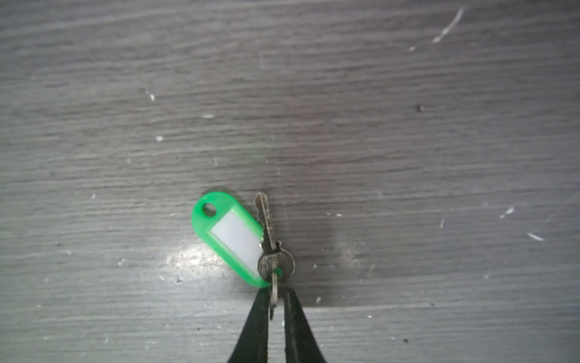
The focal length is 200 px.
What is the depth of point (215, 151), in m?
0.081
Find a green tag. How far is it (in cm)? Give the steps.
Pixel: (226, 227)
Endpoints: (220, 256), (255, 220)
Size in pixels = sqrt((255 - 220)**2 + (256 - 220)**2) = 50 px
Actual size ~ 2.3 cm
Distance = focal length * actual size / size in pixels = 200 * 2.3 / 50 = 9.2 cm
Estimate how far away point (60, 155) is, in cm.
8.4
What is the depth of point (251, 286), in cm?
9.6
